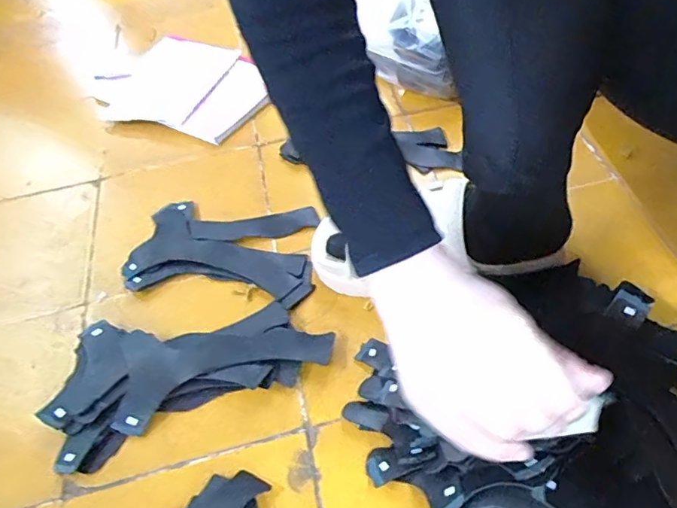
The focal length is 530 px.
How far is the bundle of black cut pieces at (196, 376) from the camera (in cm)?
48.4
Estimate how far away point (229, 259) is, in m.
0.58
